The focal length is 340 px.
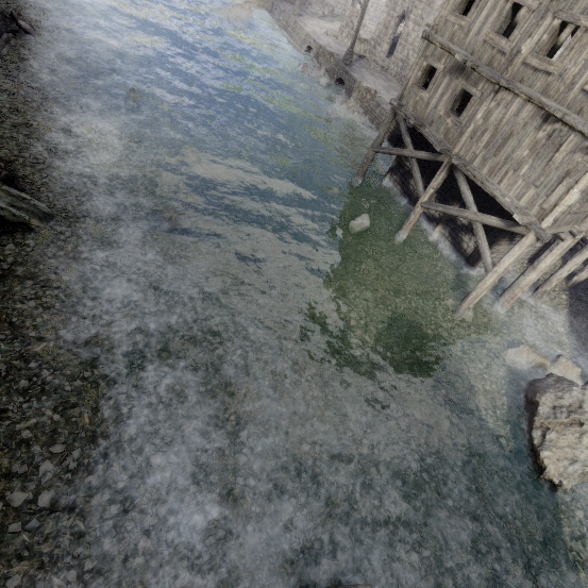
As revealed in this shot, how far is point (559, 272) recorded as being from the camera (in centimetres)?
1416

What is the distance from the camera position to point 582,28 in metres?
9.20

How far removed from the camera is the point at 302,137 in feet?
71.2

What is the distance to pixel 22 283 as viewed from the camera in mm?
9172

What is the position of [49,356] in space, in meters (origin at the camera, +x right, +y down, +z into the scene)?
(-5.58, 1.42, 8.13)

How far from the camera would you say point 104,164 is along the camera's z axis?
1392cm

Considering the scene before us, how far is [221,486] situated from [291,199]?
12773 mm

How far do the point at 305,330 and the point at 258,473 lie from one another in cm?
464

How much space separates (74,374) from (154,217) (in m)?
6.81

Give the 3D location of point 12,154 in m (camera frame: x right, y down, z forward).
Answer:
(-9.87, -4.92, 12.33)

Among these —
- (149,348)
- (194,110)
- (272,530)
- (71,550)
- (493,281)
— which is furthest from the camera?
(194,110)

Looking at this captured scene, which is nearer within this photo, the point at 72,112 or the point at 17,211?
the point at 17,211

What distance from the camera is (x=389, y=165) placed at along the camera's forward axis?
2185 cm

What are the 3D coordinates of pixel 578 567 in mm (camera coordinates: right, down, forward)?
(7177, 6860, 8400)

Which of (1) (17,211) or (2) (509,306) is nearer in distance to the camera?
(1) (17,211)

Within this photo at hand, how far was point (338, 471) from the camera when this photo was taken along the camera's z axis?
8.64m

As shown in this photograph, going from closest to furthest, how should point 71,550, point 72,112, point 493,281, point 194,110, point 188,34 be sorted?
point 71,550, point 493,281, point 72,112, point 194,110, point 188,34

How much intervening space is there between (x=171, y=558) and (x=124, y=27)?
3391cm

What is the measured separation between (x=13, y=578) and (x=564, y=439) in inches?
484

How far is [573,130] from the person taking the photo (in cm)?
962

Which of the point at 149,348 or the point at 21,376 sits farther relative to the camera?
the point at 149,348

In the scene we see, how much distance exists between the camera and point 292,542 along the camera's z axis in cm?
736

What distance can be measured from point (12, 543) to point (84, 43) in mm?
26565
